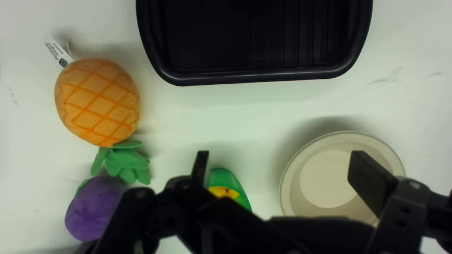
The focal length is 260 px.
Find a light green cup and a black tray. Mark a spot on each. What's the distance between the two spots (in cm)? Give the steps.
Light green cup: pixel (228, 177), depth: about 31.5 cm
Black tray: pixel (254, 78), depth: about 30.3 cm
Difference in the image plane: about 12.3 cm
Depth difference = 31.5 - 30.3 = 1.2 cm
Total distance = sqrt(difference in the image plane^2 + depth difference^2) = sqrt(12.3^2 + 1.2^2) = 12.4 cm
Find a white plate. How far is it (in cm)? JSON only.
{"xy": [324, 179], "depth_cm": 36.2}
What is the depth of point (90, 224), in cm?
31.2
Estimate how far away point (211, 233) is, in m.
0.095
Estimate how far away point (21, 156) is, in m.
0.354
